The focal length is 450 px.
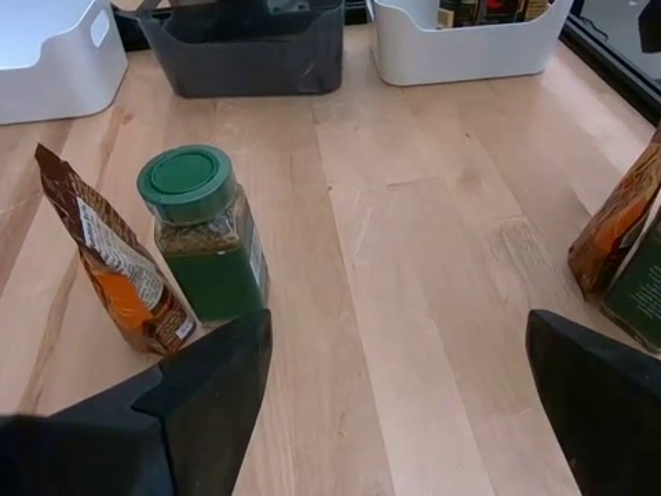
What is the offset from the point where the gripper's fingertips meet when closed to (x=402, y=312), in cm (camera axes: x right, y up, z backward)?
(2.9, -2.1, -17.2)

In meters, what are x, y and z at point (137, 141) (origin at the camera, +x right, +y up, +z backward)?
(-0.180, 0.100, -0.430)

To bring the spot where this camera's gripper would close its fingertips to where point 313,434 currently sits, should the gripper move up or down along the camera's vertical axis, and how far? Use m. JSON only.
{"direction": "down", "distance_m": 0.079}

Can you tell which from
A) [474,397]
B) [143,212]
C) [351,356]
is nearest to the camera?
[474,397]

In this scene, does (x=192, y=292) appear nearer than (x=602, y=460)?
No

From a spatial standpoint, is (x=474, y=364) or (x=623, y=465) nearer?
(x=623, y=465)

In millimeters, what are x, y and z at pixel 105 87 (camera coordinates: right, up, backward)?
(-228, 163, -467)

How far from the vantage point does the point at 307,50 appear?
424mm

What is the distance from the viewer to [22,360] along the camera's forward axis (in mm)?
281

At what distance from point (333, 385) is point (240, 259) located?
0.088 metres

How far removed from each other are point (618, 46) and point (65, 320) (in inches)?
21.94

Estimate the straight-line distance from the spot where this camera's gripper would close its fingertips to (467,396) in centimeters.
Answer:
15.8

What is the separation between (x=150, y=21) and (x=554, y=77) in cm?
40.1

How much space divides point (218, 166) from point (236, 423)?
0.516ft

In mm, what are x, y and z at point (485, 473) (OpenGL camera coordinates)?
(77, -111, -215)

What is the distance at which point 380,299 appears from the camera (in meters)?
0.288

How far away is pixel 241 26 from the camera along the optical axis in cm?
50.6

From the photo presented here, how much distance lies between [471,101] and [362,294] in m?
0.254

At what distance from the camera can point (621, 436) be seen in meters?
0.071

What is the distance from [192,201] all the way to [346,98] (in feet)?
0.950

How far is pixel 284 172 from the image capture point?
15.00 inches

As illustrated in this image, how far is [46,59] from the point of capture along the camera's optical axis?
1.356 ft

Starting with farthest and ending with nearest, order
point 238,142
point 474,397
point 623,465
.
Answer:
point 238,142
point 474,397
point 623,465

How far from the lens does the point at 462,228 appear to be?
1.062ft

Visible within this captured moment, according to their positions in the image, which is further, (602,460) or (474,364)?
(474,364)

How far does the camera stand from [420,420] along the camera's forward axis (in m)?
0.235

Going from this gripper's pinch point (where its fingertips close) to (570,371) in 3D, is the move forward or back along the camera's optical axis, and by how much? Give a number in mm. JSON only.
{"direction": "back", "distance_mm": 23}
